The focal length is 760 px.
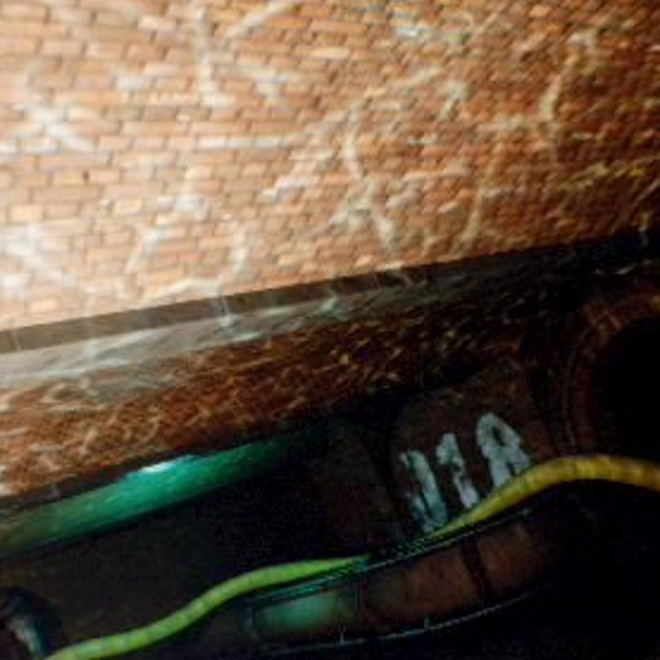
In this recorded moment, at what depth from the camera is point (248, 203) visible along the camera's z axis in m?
4.21

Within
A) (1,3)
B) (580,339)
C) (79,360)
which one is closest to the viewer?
(1,3)

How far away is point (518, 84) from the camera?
4389 mm

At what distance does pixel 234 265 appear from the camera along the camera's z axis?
15.3 ft

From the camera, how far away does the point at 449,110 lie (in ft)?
14.2

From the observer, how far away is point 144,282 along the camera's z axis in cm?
435

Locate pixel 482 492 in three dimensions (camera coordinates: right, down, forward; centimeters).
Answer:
(310, 332, 1498)

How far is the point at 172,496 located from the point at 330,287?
10306 millimetres

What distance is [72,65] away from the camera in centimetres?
293

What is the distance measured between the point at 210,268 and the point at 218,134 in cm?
107

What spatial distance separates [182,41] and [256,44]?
322mm

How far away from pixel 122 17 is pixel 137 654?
17.6 m

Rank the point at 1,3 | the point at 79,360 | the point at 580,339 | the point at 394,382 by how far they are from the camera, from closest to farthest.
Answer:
1. the point at 1,3
2. the point at 79,360
3. the point at 394,382
4. the point at 580,339

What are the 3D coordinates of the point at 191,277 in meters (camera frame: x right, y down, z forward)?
(-0.79, -0.28, 4.54)

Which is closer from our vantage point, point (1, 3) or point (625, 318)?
point (1, 3)

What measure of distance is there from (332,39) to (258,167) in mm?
831

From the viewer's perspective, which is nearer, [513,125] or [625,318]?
[513,125]

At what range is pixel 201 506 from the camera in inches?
783

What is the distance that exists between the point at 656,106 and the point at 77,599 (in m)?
16.5

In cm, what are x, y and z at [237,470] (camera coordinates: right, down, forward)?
(-184, 290, 1525)

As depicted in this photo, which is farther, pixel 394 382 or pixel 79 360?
pixel 394 382

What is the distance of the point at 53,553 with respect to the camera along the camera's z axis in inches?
691

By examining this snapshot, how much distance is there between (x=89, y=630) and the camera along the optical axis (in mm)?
17328
